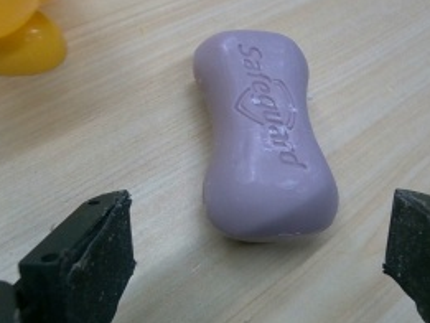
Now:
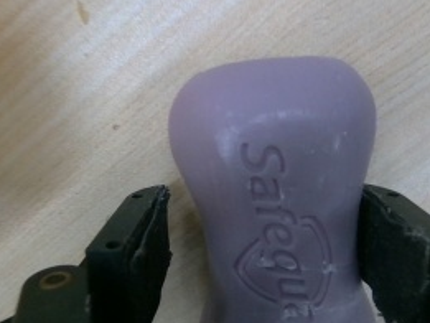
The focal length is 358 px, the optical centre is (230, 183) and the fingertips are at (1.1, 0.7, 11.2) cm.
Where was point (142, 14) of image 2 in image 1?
[176, 34]
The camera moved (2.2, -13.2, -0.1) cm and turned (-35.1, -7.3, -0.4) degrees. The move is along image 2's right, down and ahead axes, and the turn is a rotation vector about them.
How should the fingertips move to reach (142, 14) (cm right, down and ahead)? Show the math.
Match in image 1: (176, 34)
Lens distortion: small
With the camera's turn undone = (176, 34) rotated by (35.1, 7.3, 0.4) degrees = (205, -376)
Parallax in y = -376 − 14 = -390 px
Pixels from centre = -376 − 183 = -559 px
Depth = (focal length × move down − pixels from centre × move ahead) / parallax = (358 × (-13.2) − (-559) × (-0.1)) / (-390) = (-4725.6 − 55.9) / (-390) = -4781.5 / (-390) = 12.3 cm
Right of the camera = (x − centre x) × depth / focal length = (142 − 230) × 12.3 / 358 = -3.0 cm
Down from the camera = (y − centre y) × depth / focal length = (14 − 183) × 12.3 / 358 = -5.8 cm
Offset = (right, down, depth) − fingertips = (-3.0, -5.8, 12.3) − (1.1, 0.7, 11.2) = (-4.1, -6.5, 1.1) cm
Between the fingers? no
